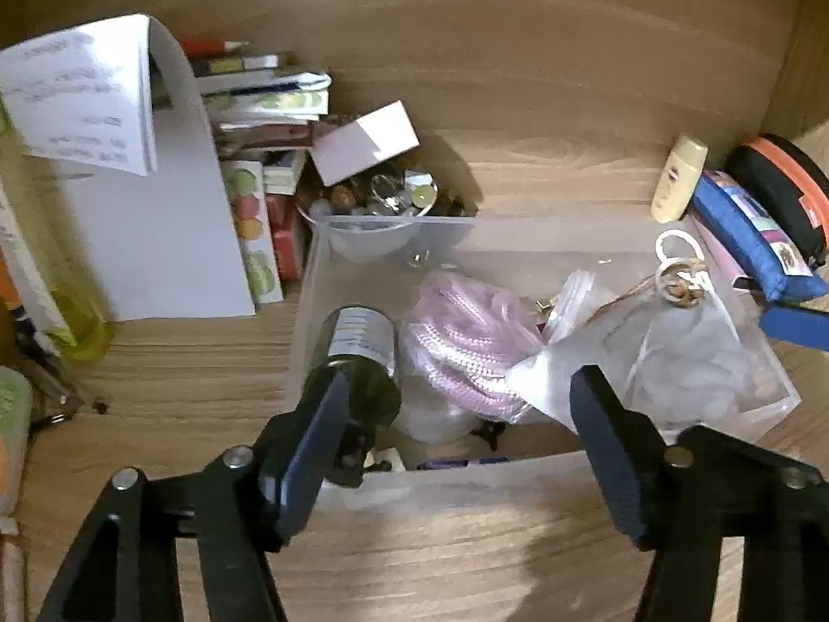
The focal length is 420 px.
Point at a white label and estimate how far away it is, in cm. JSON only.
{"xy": [364, 332], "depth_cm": 17.3}
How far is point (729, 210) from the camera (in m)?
0.36
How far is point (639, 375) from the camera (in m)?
0.14
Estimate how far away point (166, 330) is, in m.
0.25
